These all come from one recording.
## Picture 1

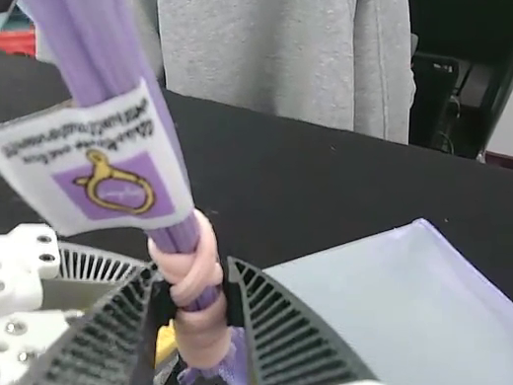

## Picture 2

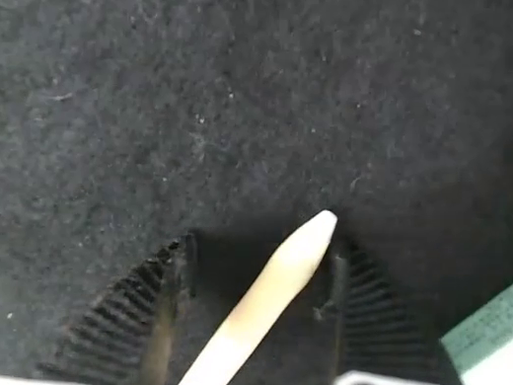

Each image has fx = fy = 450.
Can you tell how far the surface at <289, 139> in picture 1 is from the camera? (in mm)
About 430 millimetres.
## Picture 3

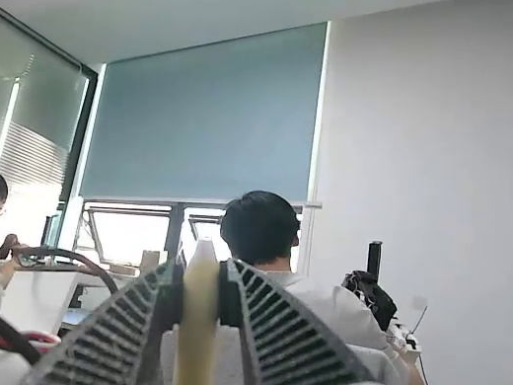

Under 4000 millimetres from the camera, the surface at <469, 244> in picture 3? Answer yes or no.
Yes
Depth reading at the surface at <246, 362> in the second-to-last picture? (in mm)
It's roughly 142 millimetres from the lens.
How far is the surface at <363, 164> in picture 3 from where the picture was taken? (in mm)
It's 2121 millimetres away.
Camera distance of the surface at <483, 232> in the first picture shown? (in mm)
Maybe 340 millimetres.
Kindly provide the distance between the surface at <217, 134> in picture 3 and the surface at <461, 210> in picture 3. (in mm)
~1312 millimetres
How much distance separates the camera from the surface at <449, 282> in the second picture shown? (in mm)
129 millimetres from the camera.
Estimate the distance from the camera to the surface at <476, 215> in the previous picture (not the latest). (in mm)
Looks like 121 millimetres.
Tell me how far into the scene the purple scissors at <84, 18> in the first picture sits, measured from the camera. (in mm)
The purple scissors at <84, 18> in the first picture sits about 72 millimetres away.
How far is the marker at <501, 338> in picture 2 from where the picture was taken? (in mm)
About 120 millimetres from the camera.
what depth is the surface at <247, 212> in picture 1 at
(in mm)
353 millimetres or so.
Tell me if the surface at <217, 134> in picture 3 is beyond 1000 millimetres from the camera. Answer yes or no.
Yes
